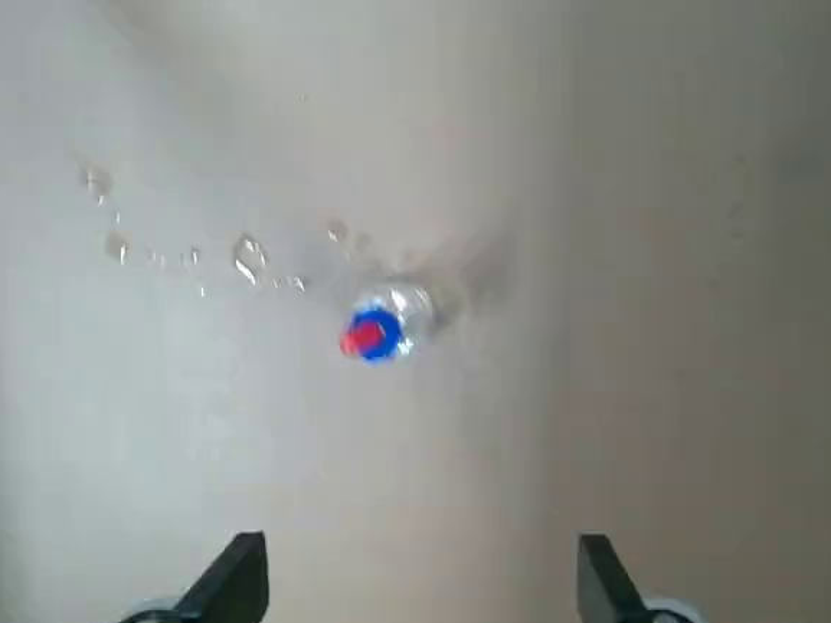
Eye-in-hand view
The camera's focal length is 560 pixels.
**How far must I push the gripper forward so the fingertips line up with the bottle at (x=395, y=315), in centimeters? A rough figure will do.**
23 cm

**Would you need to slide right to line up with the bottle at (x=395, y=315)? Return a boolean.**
false

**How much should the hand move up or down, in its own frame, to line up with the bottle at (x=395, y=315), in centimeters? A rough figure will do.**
up: 5 cm

